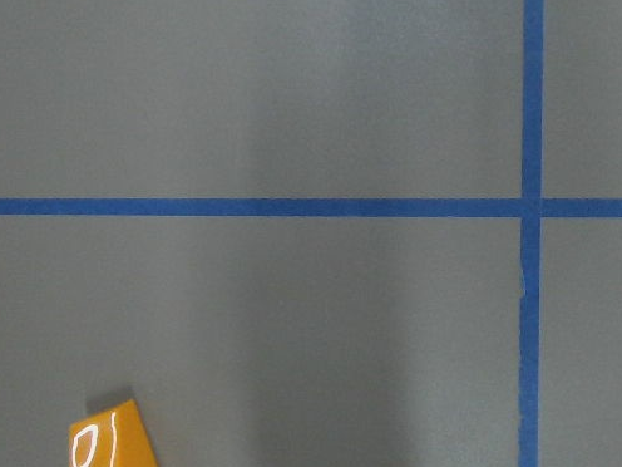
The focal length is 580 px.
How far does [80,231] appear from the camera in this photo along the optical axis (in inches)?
13.58

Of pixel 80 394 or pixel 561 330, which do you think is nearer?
pixel 561 330

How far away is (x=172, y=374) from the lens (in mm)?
336

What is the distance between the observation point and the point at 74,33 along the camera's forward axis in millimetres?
344

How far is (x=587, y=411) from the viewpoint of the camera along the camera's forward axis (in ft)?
0.974

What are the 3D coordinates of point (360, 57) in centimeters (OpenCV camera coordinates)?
(2.7, -9.6, 31.5)

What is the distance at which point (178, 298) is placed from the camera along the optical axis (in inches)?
13.19

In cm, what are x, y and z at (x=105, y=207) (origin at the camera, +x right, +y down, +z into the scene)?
(-11.9, -1.5, 34.2)

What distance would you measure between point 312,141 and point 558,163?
0.428 ft

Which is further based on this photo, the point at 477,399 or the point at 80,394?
the point at 80,394

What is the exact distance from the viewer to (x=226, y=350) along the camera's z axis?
330 mm

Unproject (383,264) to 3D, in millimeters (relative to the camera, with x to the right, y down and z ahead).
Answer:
(39, 17, 314)

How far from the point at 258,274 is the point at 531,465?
0.580 feet

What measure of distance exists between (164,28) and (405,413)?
0.255 meters

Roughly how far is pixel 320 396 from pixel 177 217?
0.423 feet

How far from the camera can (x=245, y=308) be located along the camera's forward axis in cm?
32.8

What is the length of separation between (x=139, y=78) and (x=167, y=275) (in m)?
0.115

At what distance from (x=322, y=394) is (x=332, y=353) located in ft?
0.078

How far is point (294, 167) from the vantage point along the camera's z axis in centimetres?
32.2

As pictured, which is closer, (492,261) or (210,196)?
(492,261)

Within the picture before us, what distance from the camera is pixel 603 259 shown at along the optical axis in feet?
0.966
